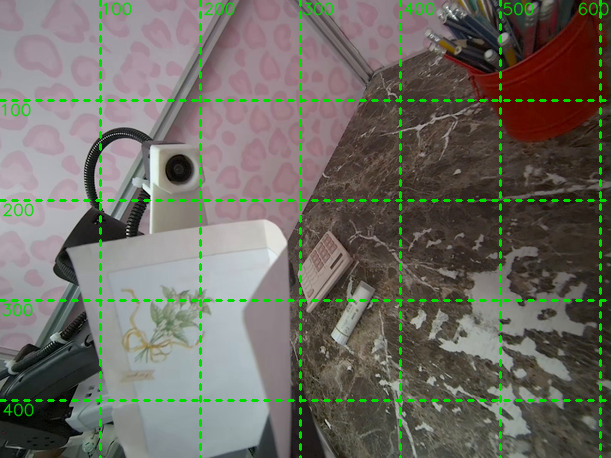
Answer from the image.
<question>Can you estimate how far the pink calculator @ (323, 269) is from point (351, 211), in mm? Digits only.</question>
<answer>136</answer>
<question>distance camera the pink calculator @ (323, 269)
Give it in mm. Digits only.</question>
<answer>499</answer>
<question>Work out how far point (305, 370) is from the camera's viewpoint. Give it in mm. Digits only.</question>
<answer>456</answer>
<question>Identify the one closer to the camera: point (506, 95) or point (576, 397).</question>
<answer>point (576, 397)</answer>
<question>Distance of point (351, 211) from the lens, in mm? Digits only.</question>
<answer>553</answer>
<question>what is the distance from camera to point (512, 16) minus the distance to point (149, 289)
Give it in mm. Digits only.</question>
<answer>168</answer>
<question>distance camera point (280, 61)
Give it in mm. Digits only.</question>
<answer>686</answer>
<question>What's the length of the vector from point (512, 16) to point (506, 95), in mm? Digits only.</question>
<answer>70</answer>
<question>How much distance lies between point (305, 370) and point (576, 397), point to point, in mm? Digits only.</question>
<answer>336</answer>
